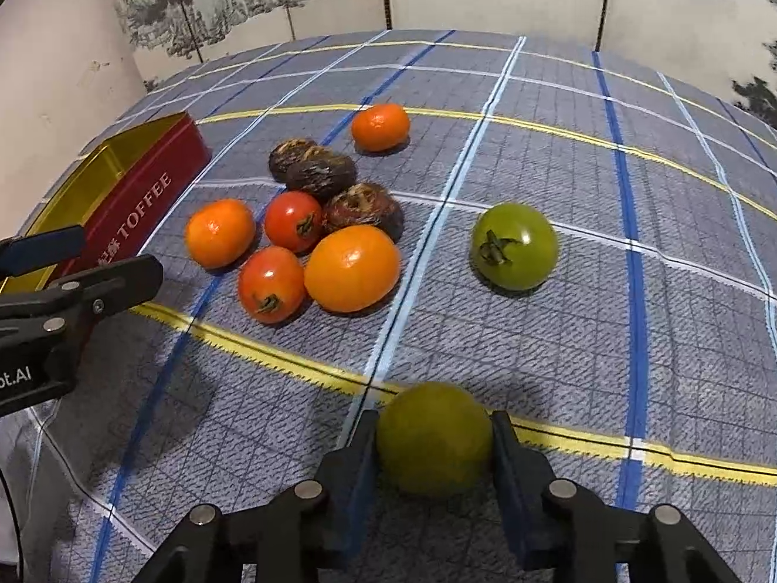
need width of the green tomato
Around 0.036 m, I'd say.
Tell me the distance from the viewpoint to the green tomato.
About 0.133 m from the camera.
